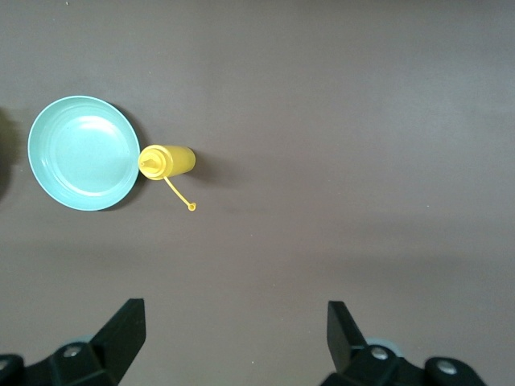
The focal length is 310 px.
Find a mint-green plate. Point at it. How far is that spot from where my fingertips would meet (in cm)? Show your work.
Where the fingertips would meet: pixel (238, 307), depth ≈ 16.4 cm
Mint-green plate: pixel (83, 153), depth ≈ 55.6 cm
Ahead = object depth - fingertip depth = 55.6 - 16.4 = 39.2 cm
Right of the fingertips ≈ -30.6 cm
Down from the fingertips ≈ -13.4 cm
Total distance = √(ahead² + right² + down²) = √(39.2² + (-30.6)² + (-13.4)²) = 51.5 cm
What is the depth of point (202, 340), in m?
0.613
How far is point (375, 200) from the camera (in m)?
0.557
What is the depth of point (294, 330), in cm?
60.2
